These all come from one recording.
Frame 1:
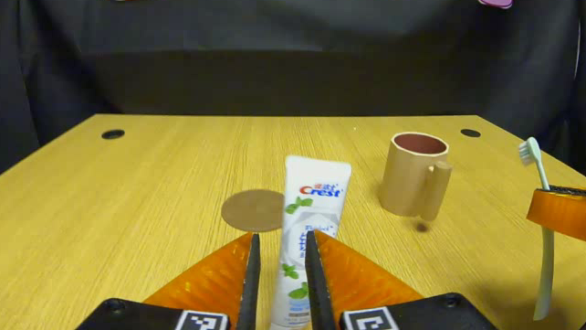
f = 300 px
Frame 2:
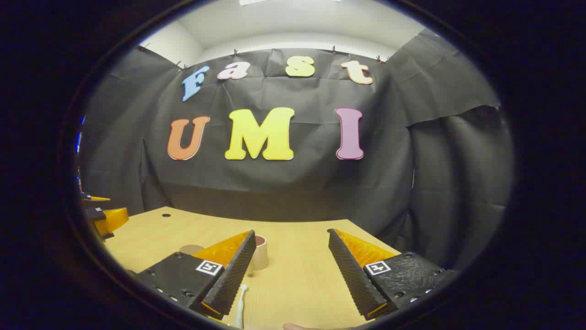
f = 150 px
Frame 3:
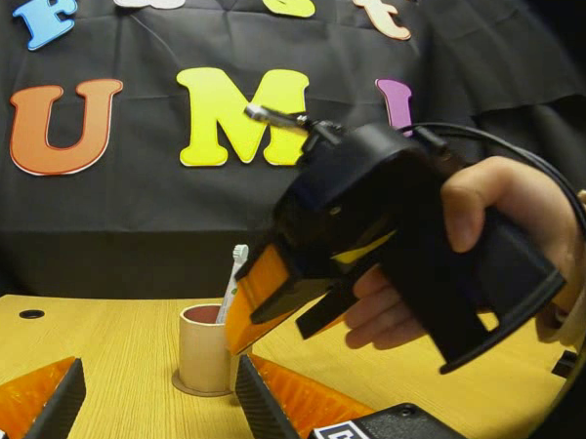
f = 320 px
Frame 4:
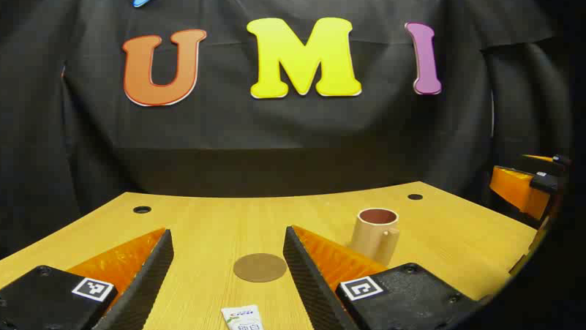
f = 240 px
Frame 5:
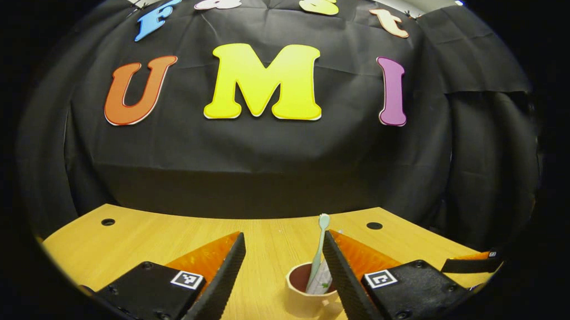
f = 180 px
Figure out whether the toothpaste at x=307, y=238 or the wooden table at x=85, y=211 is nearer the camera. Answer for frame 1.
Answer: the toothpaste
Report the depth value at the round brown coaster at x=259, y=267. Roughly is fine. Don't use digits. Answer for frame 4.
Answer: thirty-eight centimetres
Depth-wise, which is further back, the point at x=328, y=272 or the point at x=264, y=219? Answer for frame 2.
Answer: the point at x=264, y=219
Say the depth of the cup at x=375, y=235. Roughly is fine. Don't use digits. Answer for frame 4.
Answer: thirty-six centimetres
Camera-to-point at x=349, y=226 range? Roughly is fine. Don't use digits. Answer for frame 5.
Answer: fifty-four centimetres
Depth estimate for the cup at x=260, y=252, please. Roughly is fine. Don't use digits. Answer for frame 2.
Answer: thirty centimetres
